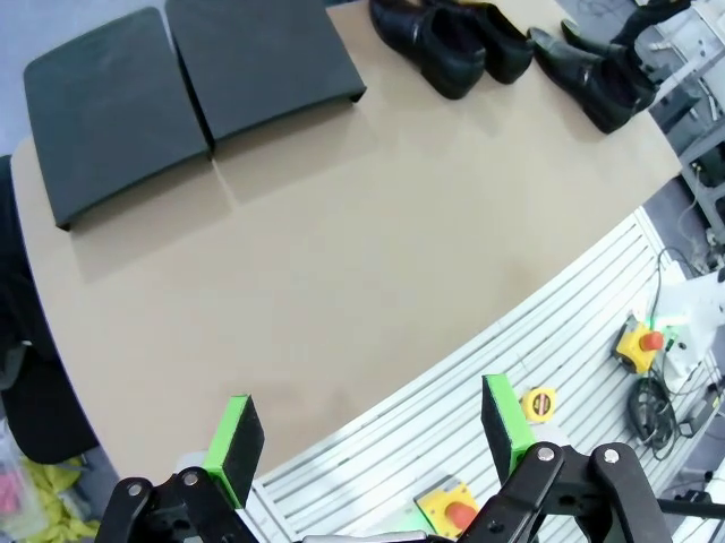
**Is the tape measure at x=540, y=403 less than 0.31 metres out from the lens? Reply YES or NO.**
NO.

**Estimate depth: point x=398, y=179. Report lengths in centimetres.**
55.8

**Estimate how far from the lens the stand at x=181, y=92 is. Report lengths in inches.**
17.3

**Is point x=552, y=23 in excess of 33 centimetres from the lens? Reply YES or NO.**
YES.

